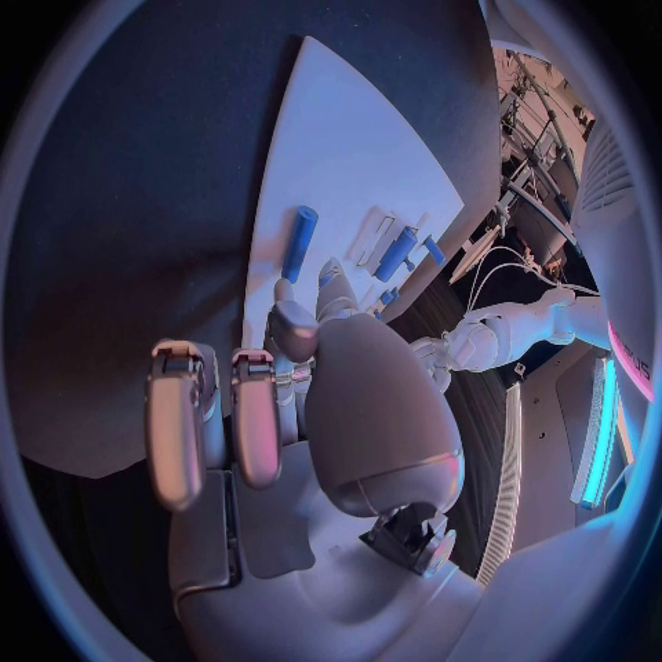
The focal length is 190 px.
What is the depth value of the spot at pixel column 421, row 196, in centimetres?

18.3

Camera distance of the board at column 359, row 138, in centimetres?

9.7

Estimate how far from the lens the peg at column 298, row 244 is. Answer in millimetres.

118

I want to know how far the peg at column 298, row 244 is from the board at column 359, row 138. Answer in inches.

2.8

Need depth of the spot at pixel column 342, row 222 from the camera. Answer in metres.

0.150

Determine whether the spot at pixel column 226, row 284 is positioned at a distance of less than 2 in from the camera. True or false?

False

